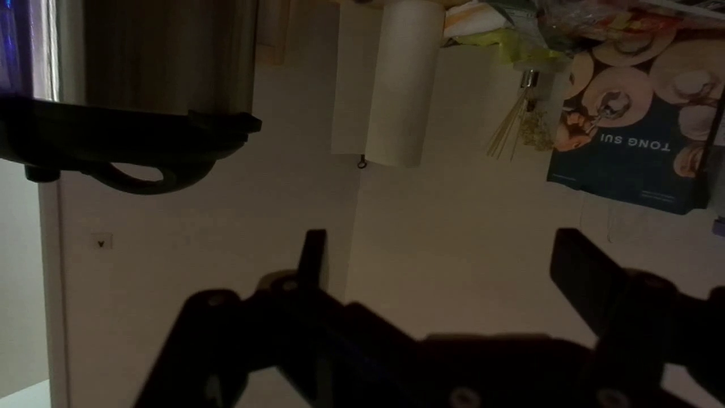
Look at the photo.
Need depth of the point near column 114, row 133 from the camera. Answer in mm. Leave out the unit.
341
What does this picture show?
It is a dim, upside-down view of a pot-like appliance with a black lid, a white paper roll, a reed diffuser and some packages near pale walls, with dark gripper parts in front.
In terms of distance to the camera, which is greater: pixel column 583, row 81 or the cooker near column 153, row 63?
pixel column 583, row 81
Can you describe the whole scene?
The view is dark and appears upside down, with pale walls meeting at a corner. A metallic pot-like appliance with a black handled top is at the upper left, a white roll is near the top middle, and a bottle with sticks, a dark printed package and some plastic packaging are at the upper right. Dark gripper parts fill much of the bottom.
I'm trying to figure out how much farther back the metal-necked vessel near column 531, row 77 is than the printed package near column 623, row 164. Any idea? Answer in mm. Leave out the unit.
182
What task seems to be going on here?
Unclear; the gripper isn't visibly holding anything.
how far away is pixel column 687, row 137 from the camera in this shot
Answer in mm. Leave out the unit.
558
